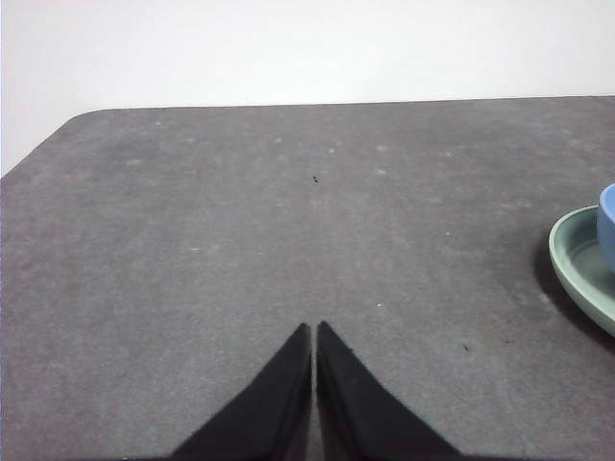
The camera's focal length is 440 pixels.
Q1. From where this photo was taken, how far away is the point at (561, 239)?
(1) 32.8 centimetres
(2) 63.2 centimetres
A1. 1

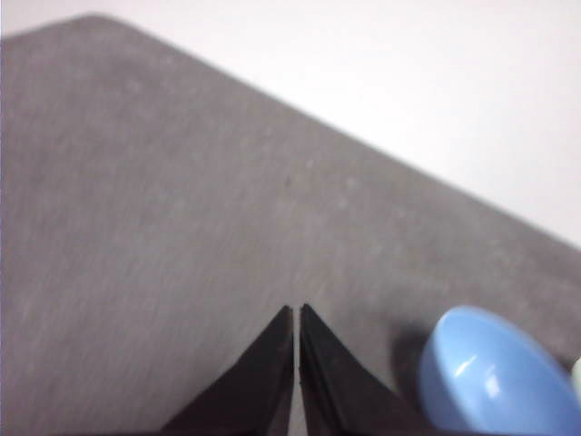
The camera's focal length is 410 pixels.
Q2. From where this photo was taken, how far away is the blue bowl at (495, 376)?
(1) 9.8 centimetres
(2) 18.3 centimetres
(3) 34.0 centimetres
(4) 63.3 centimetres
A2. 3

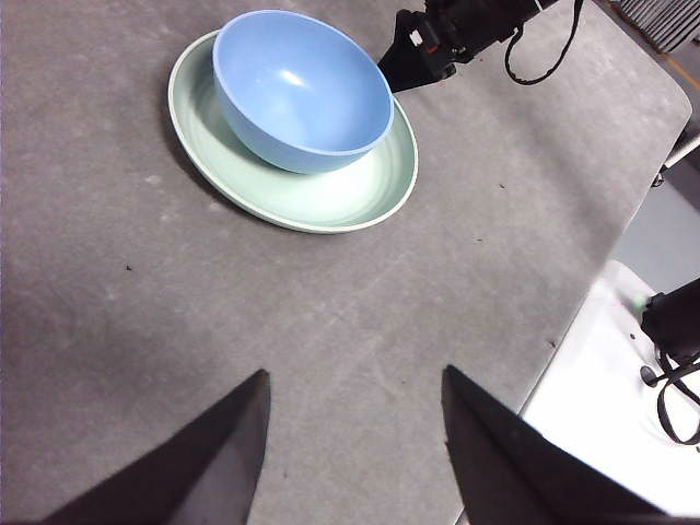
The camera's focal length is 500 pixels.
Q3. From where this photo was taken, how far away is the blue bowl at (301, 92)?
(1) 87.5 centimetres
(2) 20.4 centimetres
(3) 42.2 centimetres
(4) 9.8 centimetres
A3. 3

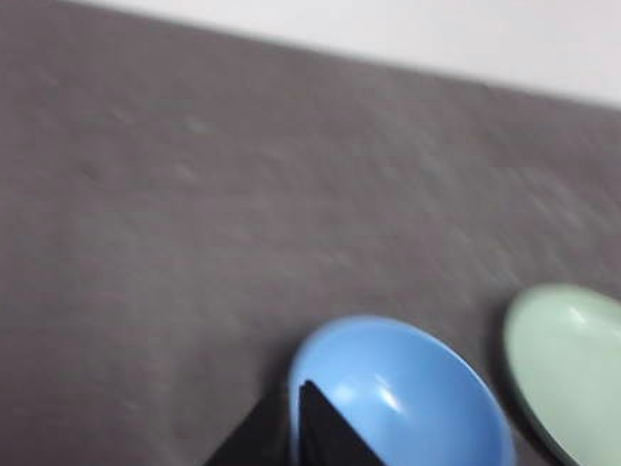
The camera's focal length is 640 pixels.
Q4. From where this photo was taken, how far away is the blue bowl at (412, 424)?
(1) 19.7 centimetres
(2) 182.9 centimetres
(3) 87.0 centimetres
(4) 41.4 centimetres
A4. 4

